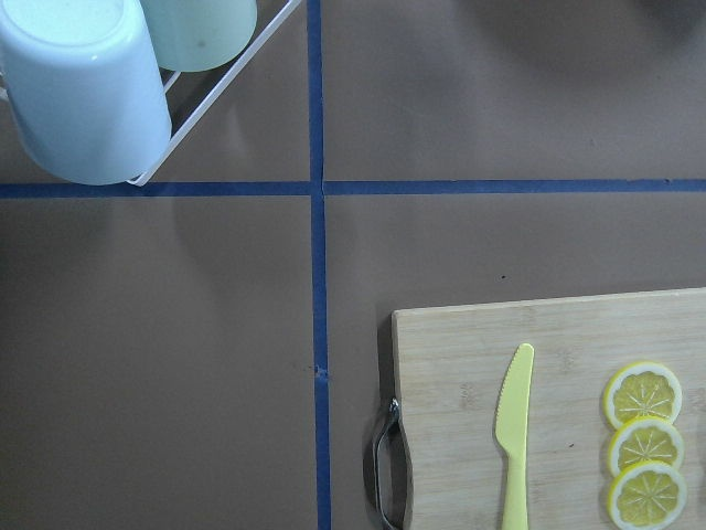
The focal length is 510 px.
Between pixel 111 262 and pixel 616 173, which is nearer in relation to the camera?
pixel 111 262

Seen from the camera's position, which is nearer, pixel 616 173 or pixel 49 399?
pixel 49 399

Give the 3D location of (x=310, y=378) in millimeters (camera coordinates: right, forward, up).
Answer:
(-31, 374, -80)

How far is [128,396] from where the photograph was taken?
365 mm

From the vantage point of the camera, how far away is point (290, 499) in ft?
1.23

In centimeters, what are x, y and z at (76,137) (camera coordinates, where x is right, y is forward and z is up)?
(-12.7, 23.4, 6.0)

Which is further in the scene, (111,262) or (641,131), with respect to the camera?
(641,131)

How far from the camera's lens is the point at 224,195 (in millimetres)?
368

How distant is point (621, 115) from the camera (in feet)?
1.27

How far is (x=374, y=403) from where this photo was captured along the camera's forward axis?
37.8 centimetres

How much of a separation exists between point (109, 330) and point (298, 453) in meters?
0.16

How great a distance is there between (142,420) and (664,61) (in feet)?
1.54

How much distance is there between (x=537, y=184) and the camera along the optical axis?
385 millimetres

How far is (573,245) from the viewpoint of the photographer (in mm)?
387

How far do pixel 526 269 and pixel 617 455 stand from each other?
0.15 m

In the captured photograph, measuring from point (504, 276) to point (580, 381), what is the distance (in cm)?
9.5

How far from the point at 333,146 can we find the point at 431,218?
0.292 feet

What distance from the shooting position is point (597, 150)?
1.270 feet

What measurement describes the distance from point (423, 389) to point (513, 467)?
0.09 meters

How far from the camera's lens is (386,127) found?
14.79 inches

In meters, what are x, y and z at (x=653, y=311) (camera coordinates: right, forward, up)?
(0.224, 0.382, -0.033)
